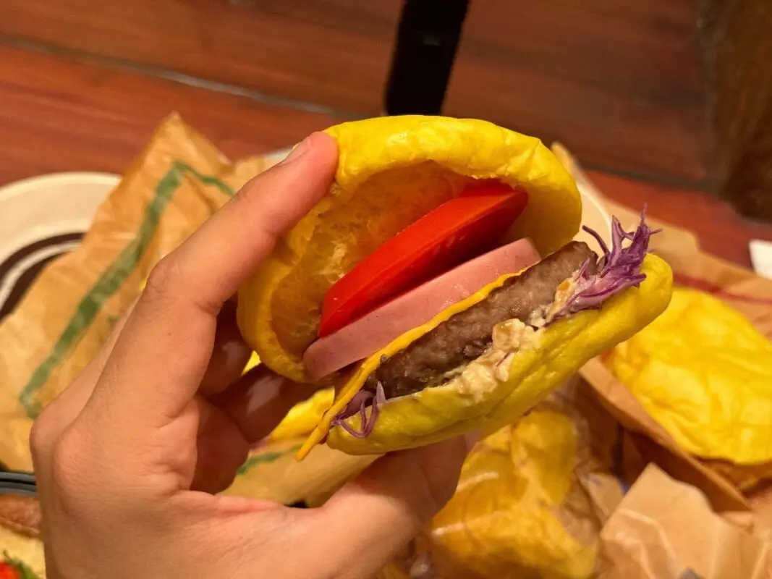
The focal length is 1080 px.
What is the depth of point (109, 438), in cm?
26.7
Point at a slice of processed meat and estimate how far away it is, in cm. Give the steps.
Pixel: (414, 309)
Opposite edges: (307, 367), (532, 244)
Span in the image = √((532 - 307)² + (367 - 244)²) = 256 px
True span ≈ 6.5 cm
Depth = focal length · true span / span in the image = 1080 · 6.5 / 256 = 27.4 cm
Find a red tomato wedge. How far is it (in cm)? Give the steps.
Pixel: (424, 252)
Opposite edges: (320, 321), (522, 189)
Span in the image = √((522 - 320)² + (321 - 189)²) = 241 px
True span ≈ 6.1 cm
Depth = focal length · true span / span in the image = 1080 · 6.1 / 241 = 27.3 cm
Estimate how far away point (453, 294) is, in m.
0.269
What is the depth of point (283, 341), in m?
0.316
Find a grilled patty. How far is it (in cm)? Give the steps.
Pixel: (475, 325)
Opposite edges: (370, 390), (590, 250)
Span in the image = √((590 - 370)² + (390 - 250)²) = 261 px
True span ≈ 6.2 cm
Depth = focal length · true span / span in the image = 1080 · 6.2 / 261 = 25.7 cm
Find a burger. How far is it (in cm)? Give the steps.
Pixel: (441, 286)
Opposite edges: (241, 328), (652, 233)
Span in the image = √((652 - 241)² + (328 - 233)²) = 422 px
True span ≈ 10.6 cm
Depth = focal length · true span / span in the image = 1080 · 10.6 / 422 = 27.1 cm
